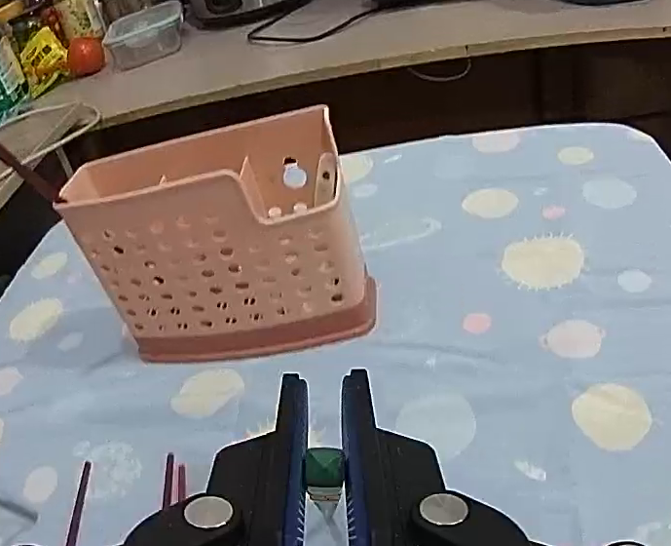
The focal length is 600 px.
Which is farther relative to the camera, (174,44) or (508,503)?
(174,44)

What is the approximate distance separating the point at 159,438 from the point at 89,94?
76.0 centimetres

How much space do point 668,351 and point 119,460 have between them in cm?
36.5

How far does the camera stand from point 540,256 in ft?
1.425

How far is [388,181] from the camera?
565 mm

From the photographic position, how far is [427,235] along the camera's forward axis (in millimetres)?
487

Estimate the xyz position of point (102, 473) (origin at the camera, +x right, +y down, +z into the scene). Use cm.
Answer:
(-15.6, 13.7, 37.2)

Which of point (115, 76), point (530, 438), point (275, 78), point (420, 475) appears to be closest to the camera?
point (420, 475)

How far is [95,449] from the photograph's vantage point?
0.390 metres

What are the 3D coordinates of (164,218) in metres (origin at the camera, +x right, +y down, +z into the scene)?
(-0.105, -0.033, 0.360)

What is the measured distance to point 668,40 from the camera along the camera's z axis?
785mm

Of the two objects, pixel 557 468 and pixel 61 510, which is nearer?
pixel 557 468

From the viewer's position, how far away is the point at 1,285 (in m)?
0.800

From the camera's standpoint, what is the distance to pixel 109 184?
1.372 ft

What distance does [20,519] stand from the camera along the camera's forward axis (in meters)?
0.352

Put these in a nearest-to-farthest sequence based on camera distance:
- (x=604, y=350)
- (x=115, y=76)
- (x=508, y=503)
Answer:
1. (x=508, y=503)
2. (x=604, y=350)
3. (x=115, y=76)

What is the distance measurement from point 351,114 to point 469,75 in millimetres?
192

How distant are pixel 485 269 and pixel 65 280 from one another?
410 millimetres

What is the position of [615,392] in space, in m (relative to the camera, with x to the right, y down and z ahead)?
(0.165, 0.072, 0.326)

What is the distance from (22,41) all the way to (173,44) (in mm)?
371

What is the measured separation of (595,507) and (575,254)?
0.205 m

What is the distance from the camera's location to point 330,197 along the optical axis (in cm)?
40.3

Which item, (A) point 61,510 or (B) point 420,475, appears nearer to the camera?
(B) point 420,475
